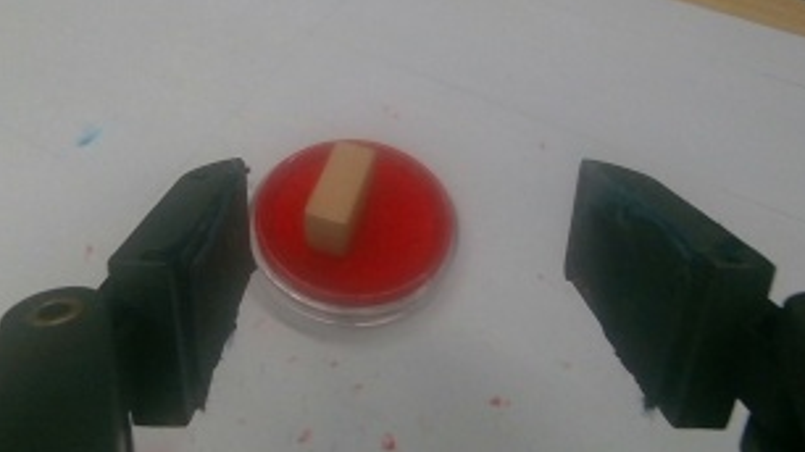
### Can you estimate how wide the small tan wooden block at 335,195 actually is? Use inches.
0.7 in

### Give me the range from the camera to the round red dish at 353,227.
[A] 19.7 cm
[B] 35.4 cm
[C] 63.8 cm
A

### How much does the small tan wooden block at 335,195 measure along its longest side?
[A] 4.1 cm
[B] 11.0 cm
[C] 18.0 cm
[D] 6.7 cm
A

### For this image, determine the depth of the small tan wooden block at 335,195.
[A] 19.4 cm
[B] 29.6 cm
A

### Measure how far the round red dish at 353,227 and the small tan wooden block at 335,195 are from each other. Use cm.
1.3 cm

